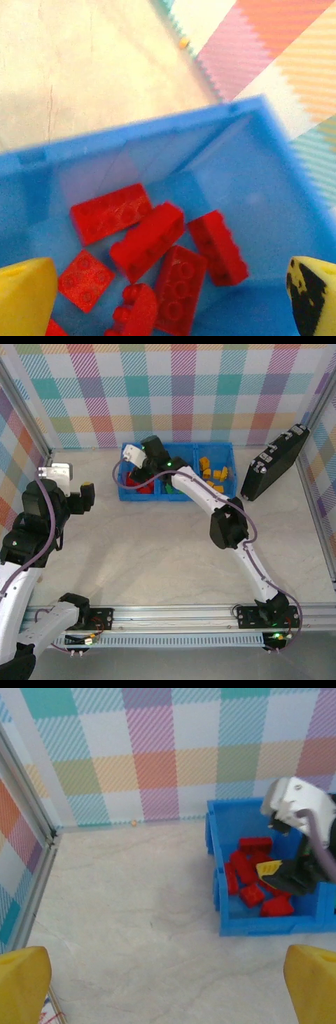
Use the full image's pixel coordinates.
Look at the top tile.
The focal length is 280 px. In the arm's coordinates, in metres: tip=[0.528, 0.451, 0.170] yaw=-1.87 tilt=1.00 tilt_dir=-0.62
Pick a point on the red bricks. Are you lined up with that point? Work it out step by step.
Red bricks: at (149, 239)
Spot straight below the gripper: (91, 291)
Gap right in the image ~ 0.037 m
Gap up in the image ~ 0.037 m
Image right, in the arm's axes = (cos(yaw), sin(yaw)) = (cos(-1.87), sin(-1.87)) = (-0.295, -0.956)
Image up, in the arm's axes = (-sin(yaw), cos(yaw)) = (0.956, -0.295)
Move = gap right * image right + gap up * image up = 0.037 * (-0.295, -0.956) + 0.037 * (0.956, -0.295) = (0.024, -0.046) m
Goal = tip + move = (0.528, 0.451) + (0.024, -0.046) = (0.552, 0.405) m
Length of the move = sqrt(0.024**2 + (-0.046)**2) = 0.052 m
Lined up (within 0.02 m)? 0.052 >= 0.02, so no
